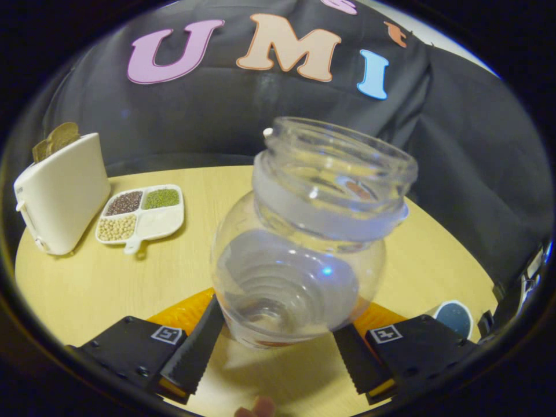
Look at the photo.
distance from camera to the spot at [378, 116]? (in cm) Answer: 65.3
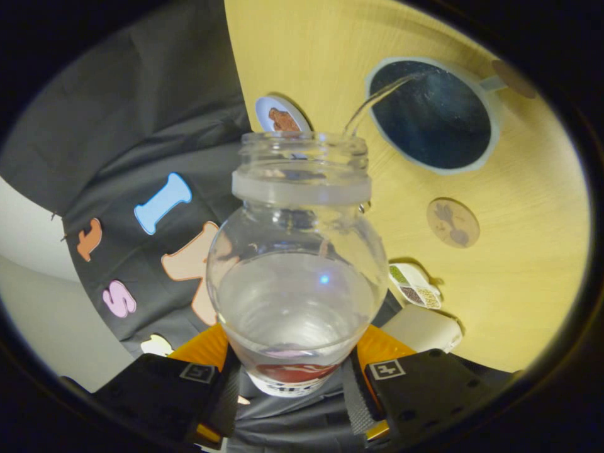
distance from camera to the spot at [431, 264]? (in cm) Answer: 30.6
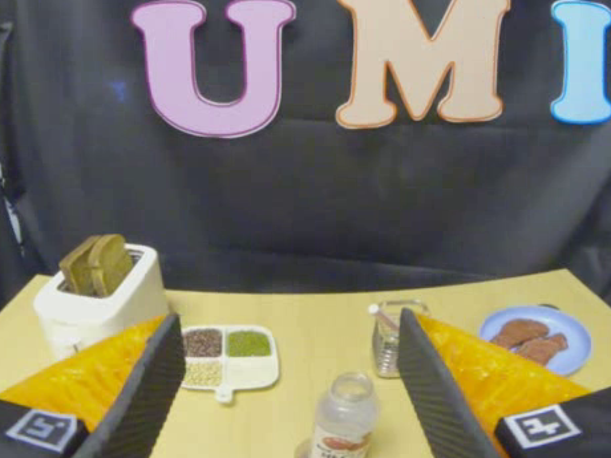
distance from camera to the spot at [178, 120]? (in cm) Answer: 76.8
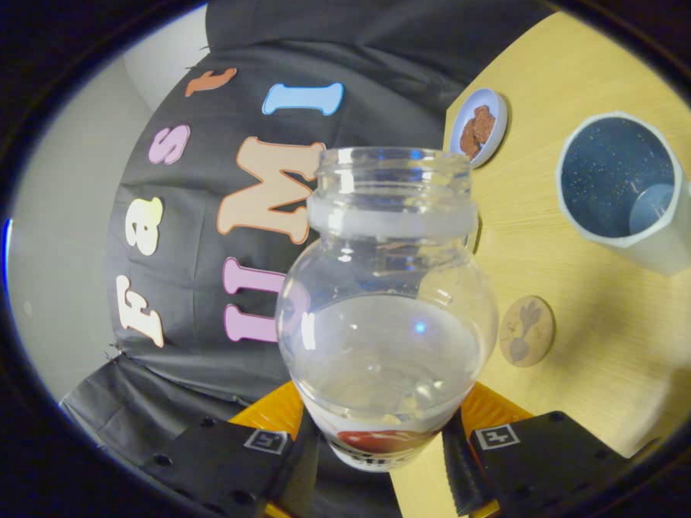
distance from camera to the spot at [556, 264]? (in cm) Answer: 19.6
